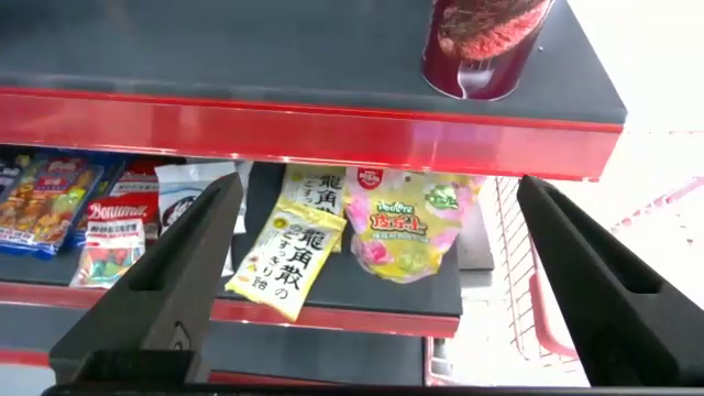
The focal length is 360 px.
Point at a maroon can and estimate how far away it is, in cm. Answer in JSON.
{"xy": [485, 31], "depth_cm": 19.6}
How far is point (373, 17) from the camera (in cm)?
29.4
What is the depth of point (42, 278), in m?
0.59
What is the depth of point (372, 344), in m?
0.98
